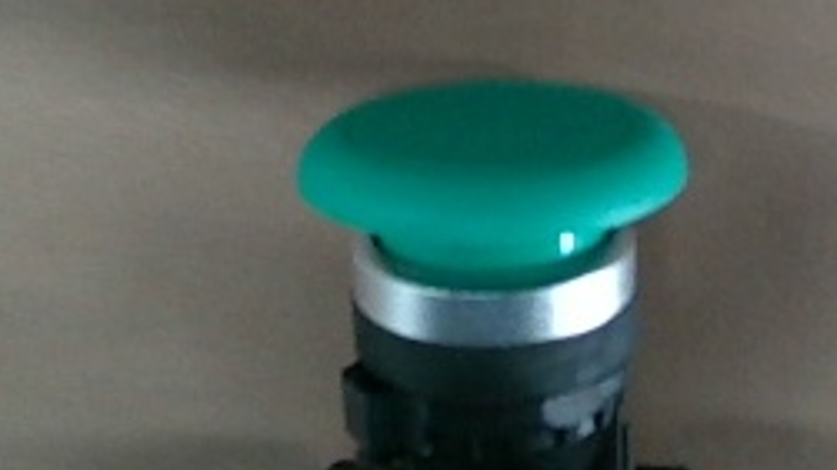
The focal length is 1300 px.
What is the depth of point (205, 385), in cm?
15.7
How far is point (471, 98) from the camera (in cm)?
13.7
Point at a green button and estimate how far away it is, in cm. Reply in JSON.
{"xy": [495, 181], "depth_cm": 12.2}
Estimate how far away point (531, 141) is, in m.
0.129
